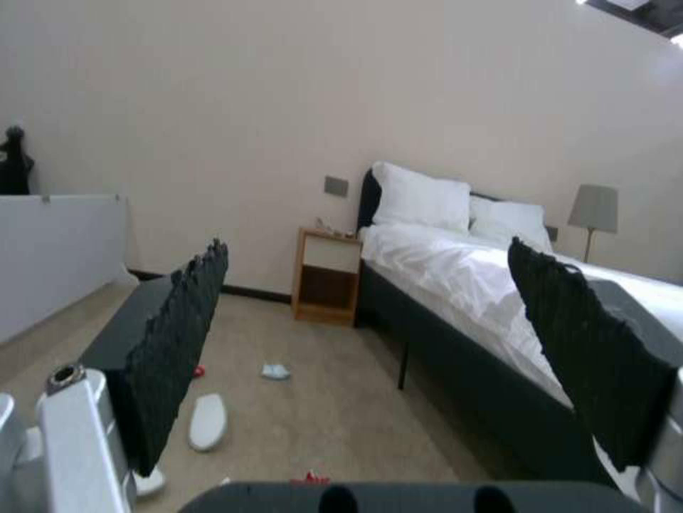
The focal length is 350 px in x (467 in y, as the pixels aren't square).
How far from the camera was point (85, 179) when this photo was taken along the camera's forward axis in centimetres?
216.3

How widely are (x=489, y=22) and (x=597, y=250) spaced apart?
6.022 ft

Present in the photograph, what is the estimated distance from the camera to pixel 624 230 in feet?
10.319

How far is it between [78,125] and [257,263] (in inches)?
49.85

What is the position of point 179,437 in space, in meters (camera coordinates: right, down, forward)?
(-0.482, 0.406, 1.016)

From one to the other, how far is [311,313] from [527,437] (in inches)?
60.11

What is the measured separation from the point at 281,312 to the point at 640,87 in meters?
3.333

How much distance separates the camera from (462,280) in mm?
1168

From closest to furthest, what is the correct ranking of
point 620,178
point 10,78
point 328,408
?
point 328,408
point 10,78
point 620,178

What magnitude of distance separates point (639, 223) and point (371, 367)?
9.894 ft

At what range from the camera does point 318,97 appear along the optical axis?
243.6 cm

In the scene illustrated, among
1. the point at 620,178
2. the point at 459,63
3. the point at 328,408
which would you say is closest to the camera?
the point at 328,408

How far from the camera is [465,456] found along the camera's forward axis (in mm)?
1235

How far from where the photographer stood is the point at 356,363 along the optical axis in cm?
179.5

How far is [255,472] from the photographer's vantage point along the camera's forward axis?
0.956 meters

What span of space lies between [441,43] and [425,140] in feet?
1.747

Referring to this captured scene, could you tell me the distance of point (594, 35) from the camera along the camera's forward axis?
2773 millimetres

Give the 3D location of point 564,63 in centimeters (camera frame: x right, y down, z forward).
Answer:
(178.0, -114.9, 275.5)

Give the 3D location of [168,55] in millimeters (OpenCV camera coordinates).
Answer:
(-1114, -956, 2195)

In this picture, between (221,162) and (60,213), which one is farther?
(221,162)

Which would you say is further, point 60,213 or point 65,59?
point 65,59

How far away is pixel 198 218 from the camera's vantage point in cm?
233.4

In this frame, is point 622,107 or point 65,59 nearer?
point 65,59
